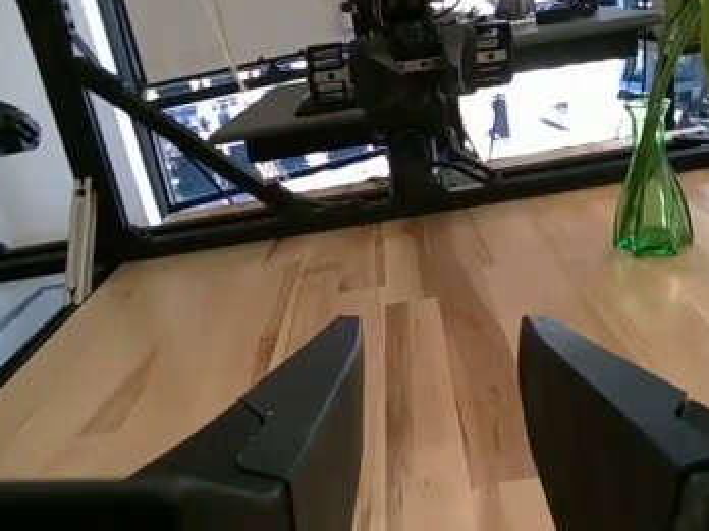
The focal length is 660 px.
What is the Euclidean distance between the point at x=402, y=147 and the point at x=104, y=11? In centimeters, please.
270.2 centimeters
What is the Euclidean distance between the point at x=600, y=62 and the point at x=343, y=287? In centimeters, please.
71.3 centimeters
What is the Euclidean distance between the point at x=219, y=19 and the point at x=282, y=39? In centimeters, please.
29.3 centimeters
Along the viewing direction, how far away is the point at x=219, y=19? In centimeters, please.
294.1 centimeters
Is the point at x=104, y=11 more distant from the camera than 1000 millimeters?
Yes
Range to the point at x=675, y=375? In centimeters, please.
39.6 centimeters
